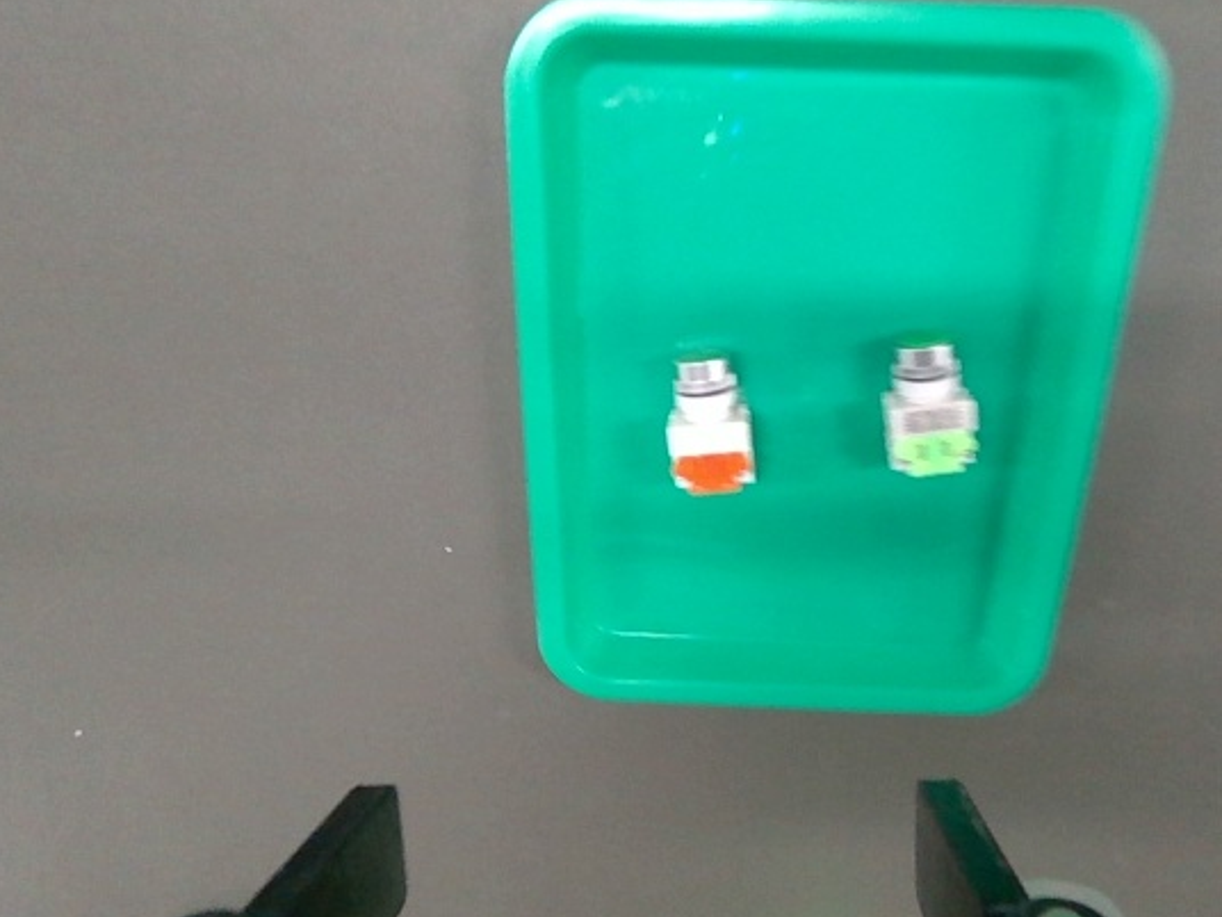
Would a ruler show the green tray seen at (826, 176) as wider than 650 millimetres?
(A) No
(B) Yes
A
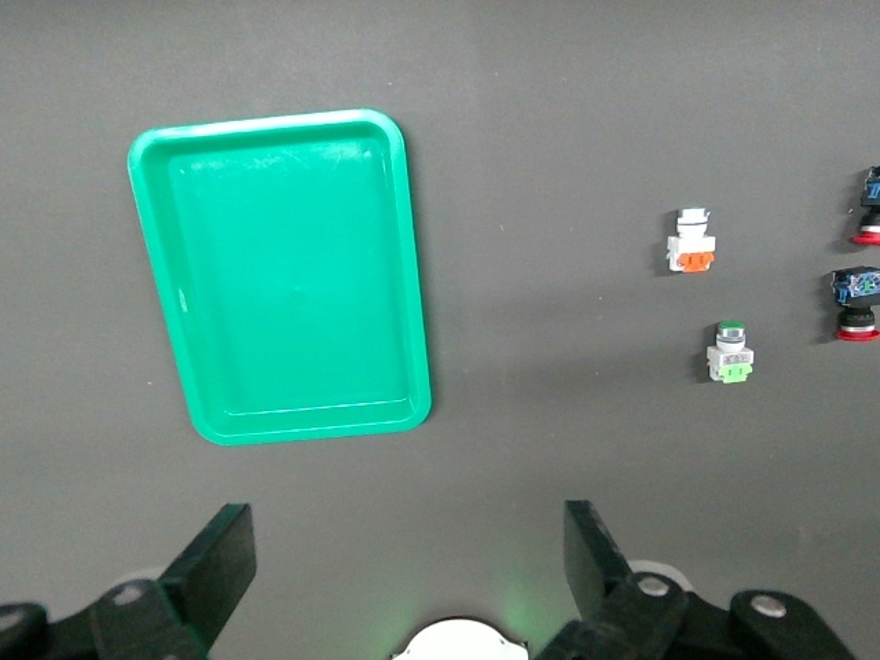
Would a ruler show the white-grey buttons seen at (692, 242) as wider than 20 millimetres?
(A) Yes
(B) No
A
